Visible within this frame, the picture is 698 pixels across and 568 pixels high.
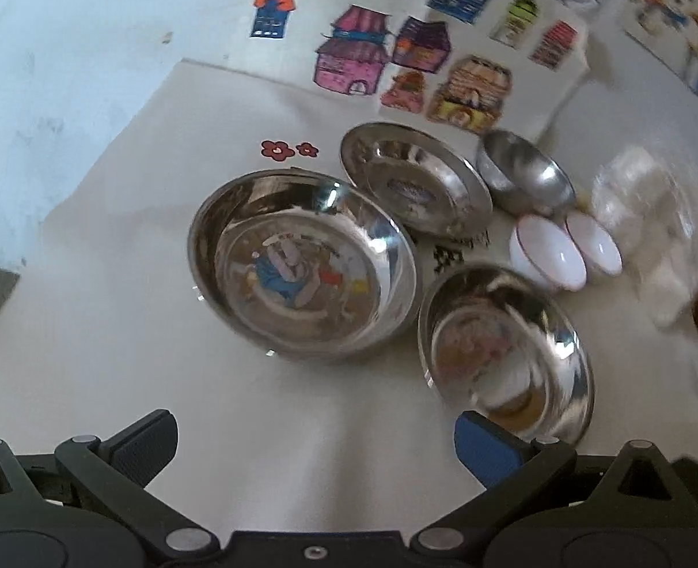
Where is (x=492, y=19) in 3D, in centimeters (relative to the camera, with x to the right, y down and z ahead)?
(15.8, -28.5, 38.3)

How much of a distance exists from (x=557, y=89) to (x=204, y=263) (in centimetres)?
43.8

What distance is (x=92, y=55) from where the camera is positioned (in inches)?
16.89

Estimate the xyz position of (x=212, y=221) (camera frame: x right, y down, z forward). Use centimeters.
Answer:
(-9.6, -4.5, 29.5)

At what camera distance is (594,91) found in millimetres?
423

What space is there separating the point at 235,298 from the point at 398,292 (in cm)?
11.8

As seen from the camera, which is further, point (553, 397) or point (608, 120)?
point (608, 120)

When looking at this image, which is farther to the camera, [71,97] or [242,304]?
[71,97]

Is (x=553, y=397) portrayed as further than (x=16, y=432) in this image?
Yes

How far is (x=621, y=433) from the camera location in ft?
1.085

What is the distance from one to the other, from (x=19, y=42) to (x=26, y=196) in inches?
13.38

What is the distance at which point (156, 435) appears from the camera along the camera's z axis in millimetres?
110

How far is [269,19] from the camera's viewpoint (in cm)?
40.8

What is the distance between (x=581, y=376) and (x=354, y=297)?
0.660ft

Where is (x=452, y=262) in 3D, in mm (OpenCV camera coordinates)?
(93, -20, 379)

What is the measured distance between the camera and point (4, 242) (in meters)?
0.754

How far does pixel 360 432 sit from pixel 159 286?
6.60 inches

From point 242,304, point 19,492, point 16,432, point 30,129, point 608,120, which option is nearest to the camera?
point 19,492

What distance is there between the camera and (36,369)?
213 mm

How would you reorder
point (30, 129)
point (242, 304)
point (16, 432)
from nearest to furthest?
point (16, 432) → point (242, 304) → point (30, 129)

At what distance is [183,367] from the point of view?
0.251m

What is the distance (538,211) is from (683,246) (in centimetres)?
19.9

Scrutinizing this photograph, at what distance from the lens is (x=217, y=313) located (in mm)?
251
